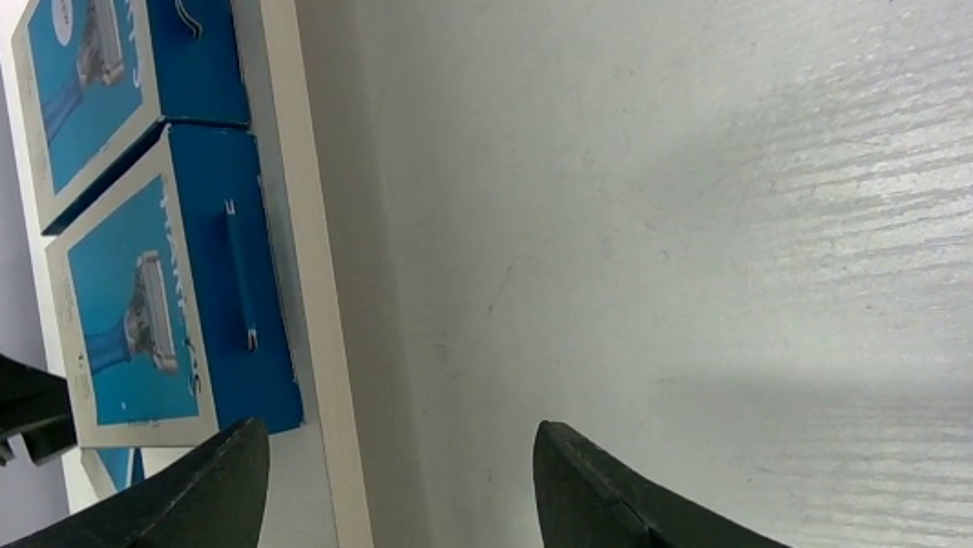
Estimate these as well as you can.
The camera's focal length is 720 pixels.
Measured sideways from the fingers, the position of the blue-and-white box at 163,269 is 8.4 centimetres left.
The approach depth from the fingertips to the blue-and-white box at 163,269 is about 10.5 centimetres.
